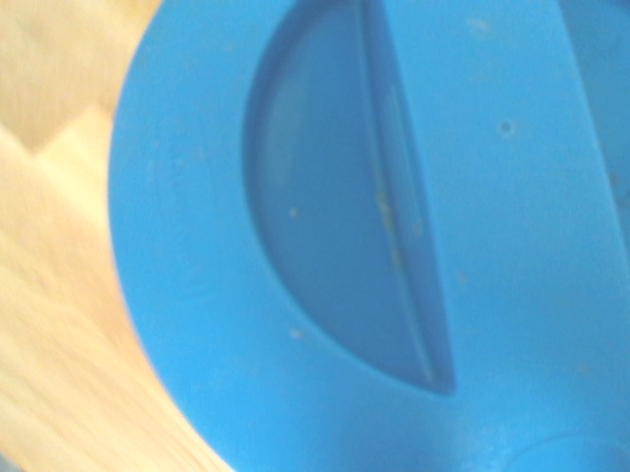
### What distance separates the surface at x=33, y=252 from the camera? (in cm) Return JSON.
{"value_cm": 37.9}

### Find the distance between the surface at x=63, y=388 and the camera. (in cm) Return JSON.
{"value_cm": 39.1}

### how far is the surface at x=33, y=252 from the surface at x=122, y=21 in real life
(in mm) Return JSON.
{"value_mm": 155}

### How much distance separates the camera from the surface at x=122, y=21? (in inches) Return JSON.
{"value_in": 14.7}

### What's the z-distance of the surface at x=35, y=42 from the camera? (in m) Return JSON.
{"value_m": 0.365}

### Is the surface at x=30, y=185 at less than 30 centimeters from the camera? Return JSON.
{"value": false}

